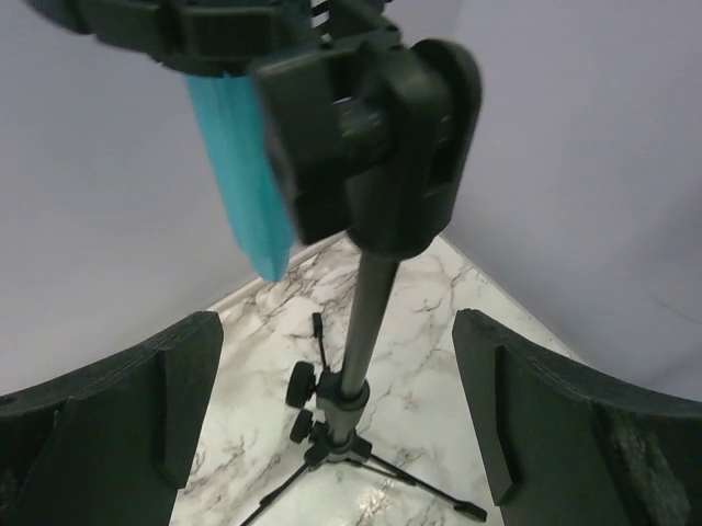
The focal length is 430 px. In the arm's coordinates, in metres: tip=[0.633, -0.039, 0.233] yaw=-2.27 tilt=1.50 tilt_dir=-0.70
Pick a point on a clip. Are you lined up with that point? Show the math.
Clip: pixel (373, 122)
Spot straight below the gripper: (336, 322)
Error right in the image: about 0.003 m
Error up in the image: about -0.017 m (measured in the arm's xy plane; from this camera angle, the point appears above the landing spot)
Image right, in the arm's axes = (cos(yaw), sin(yaw)) = (cos(-2.27), sin(-2.27)) = (-0.644, -0.765)
Image up, in the arm's axes = (-sin(yaw), cos(yaw)) = (0.765, -0.644)
Move = error right * image right + error up * image up = 0.003 * (-0.644, -0.765) + (-0.017) * (0.765, -0.644) = (-0.015, 0.009) m
Target = tip + move = (0.633, -0.039) + (-0.015, 0.009) = (0.618, -0.030) m
Distance to move = sqrt((-0.015)^2 + 0.009^2) = 0.017 m
Lined up (within 0.02 m)? 0.017 < 0.02, so yes
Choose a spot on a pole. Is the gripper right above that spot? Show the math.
Pole: pixel (368, 330)
Spot straight below the gripper: (336, 322)
Error right in the image: about 0.009 m
Error up in the image: about -0.009 m
Image right, in the arm's axes = (cos(yaw), sin(yaw)) = (cos(-2.27), sin(-2.27)) = (-0.644, -0.765)
Image up, in the arm's axes = (-sin(yaw), cos(yaw)) = (0.765, -0.644)
Move = error right * image right + error up * image up = 0.009 * (-0.644, -0.765) + (-0.009) * (0.765, -0.644) = (-0.013, -0.001) m
Target = tip + move = (0.633, -0.039) + (-0.013, -0.001) = (0.620, -0.040) m
Distance to move = sqrt((-0.013)^2 + (-0.001)^2) = 0.013 m
Lined up (within 0.02 m)? 0.013 < 0.02, so yes
